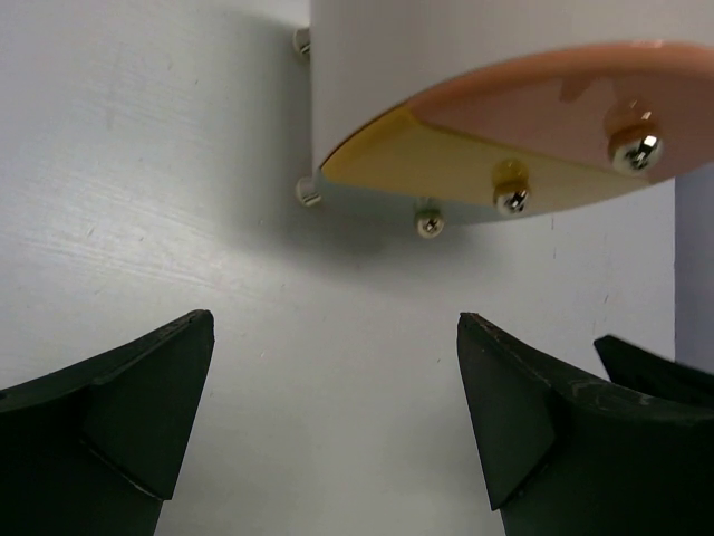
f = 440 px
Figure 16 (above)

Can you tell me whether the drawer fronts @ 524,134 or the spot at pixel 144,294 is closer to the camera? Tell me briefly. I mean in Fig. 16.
The drawer fronts @ 524,134, it seems.

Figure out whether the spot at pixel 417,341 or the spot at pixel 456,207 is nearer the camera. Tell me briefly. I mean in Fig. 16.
The spot at pixel 456,207 is closer to the camera.

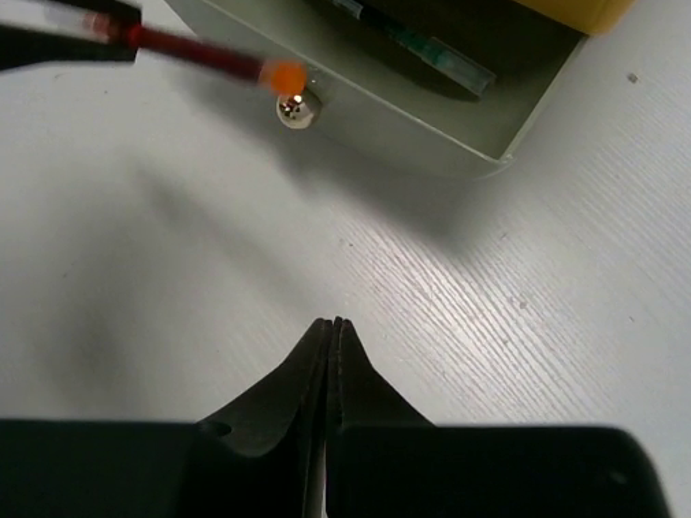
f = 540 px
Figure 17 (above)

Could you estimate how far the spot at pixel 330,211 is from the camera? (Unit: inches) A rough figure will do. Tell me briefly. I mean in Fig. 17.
It's about 13 in away.

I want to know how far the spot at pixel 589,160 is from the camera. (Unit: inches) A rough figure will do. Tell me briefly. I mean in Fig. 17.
Looks like 12 in.

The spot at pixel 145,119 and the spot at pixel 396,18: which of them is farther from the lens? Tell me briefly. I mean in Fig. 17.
Farther: the spot at pixel 145,119

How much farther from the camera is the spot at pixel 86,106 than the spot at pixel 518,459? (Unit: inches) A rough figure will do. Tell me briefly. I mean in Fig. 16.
The spot at pixel 86,106 sits 7 in further back.

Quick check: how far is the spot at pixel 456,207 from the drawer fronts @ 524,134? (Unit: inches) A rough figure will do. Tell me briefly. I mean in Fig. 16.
Estimated: 5 in.

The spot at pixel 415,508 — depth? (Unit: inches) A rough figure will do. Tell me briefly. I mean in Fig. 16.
Estimated at 14 in.

